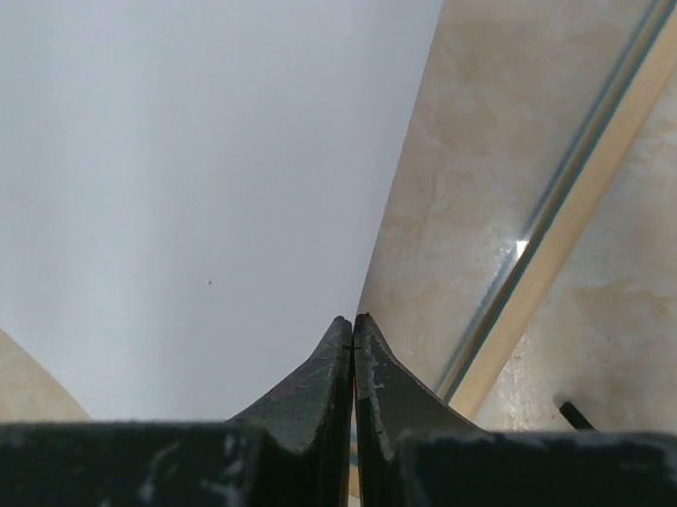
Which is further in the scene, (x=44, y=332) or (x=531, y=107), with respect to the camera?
(x=44, y=332)

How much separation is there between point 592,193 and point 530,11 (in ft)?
0.319

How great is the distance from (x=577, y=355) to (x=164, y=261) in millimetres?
223

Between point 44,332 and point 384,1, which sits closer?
point 384,1

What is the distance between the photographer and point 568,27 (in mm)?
248

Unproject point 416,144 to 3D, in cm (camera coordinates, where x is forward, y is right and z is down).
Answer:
(26.1, 4.0, -5.6)

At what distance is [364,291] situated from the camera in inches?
10.59

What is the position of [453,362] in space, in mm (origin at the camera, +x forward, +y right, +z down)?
(265, 61, 58)

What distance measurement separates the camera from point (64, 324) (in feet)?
0.947

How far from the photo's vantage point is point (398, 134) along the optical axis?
261mm

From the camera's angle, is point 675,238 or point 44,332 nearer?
point 675,238

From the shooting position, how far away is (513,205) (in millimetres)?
257

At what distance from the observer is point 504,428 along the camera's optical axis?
264 millimetres

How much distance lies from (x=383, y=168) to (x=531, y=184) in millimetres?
76

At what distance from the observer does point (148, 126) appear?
271 mm

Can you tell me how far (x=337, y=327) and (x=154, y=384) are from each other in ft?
0.620

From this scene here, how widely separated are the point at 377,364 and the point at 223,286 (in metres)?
0.184

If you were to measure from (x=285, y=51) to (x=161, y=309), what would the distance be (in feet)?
0.494

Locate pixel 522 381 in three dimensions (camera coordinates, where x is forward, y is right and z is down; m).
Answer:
(0.262, 0.097, 0.067)

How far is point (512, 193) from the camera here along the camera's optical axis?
10.09 inches

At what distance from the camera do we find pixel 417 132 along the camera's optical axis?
0.854 ft
